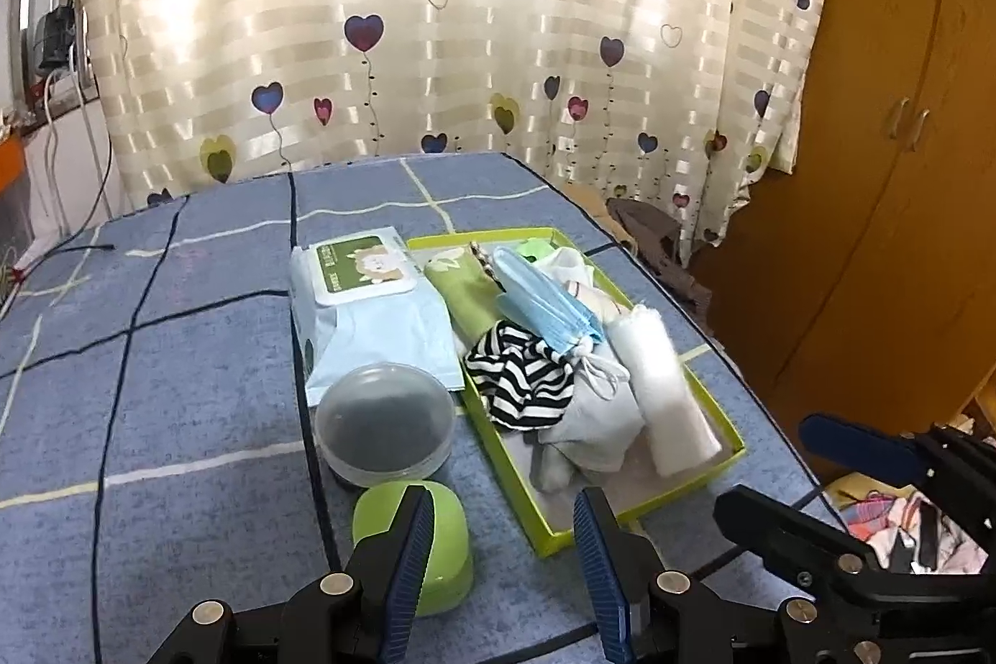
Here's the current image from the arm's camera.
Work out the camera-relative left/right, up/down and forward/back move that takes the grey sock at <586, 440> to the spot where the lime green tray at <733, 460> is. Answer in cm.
right 10, then down 2, then forward 1
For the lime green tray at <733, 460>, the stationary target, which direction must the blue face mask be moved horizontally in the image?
right
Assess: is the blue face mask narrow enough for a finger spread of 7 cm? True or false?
true
